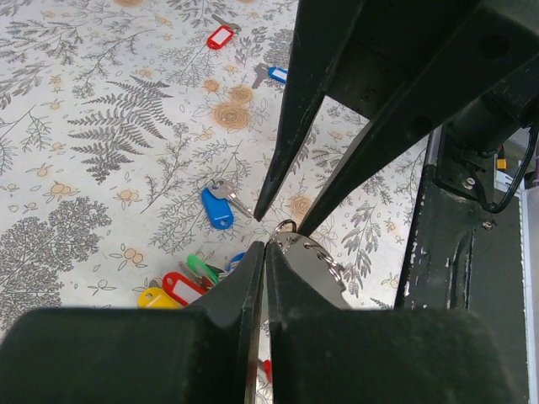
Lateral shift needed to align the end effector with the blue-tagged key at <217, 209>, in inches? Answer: 1.8 in to the left.
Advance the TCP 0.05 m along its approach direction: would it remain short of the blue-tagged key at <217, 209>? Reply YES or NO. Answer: YES.
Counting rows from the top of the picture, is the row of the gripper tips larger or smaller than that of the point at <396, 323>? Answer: Smaller.
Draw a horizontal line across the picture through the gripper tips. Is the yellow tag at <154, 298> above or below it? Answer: Below.
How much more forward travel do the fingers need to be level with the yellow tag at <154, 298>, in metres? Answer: 0.027 m.
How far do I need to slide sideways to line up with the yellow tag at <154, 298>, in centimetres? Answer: 8.7 cm to the left.
